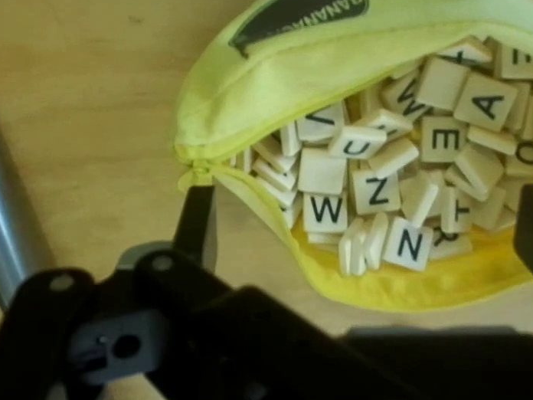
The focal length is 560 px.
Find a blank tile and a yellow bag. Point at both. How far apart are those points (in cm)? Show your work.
Blank tile: at (320, 168), depth: about 23.1 cm
Yellow bag: at (371, 11), depth: about 19.4 cm
Offset in the image plane: about 5.8 cm
Depth offset = 23.1 - 19.4 = 3.7 cm
Distance = sqrt(offset in the image plane^2 + depth offset^2) = sqrt(5.8^2 + 3.7^2) = 6.9 cm
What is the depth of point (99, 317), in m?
0.11
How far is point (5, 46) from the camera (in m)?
0.24
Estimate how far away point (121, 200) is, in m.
0.26
